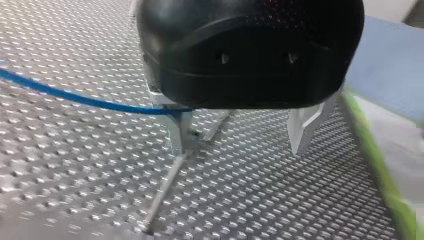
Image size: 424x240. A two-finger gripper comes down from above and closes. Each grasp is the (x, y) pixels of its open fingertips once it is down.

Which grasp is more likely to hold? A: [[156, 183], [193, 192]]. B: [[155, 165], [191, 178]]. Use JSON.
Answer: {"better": "B", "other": "slips"}

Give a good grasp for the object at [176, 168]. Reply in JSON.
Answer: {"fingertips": [[161, 165], [184, 177]]}

